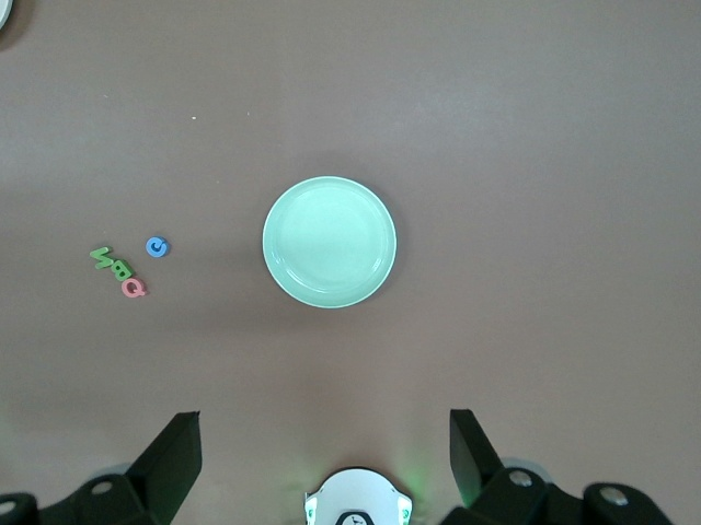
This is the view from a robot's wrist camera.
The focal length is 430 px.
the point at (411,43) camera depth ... 58.9 cm
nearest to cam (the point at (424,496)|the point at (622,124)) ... the point at (622,124)
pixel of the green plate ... (329,242)
